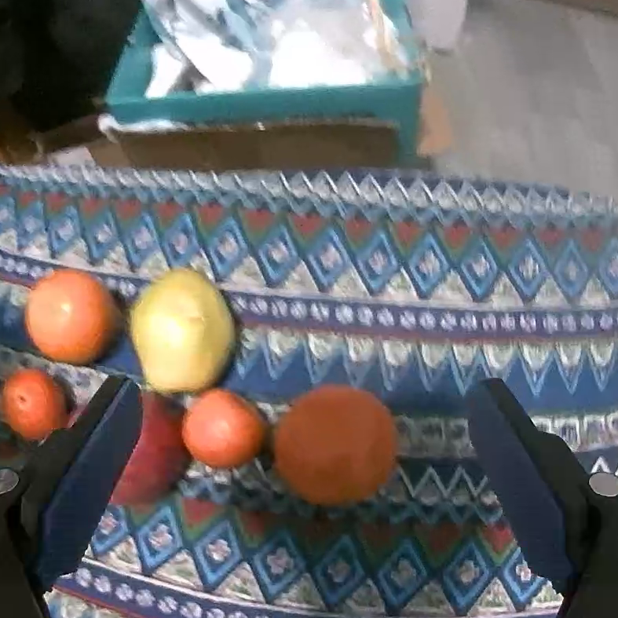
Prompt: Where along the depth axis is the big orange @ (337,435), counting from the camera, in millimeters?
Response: Estimated at 232 mm.

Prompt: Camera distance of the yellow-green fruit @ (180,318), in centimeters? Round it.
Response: That's 27 cm.

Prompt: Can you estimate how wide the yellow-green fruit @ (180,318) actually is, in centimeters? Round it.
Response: I'd say 6 cm.

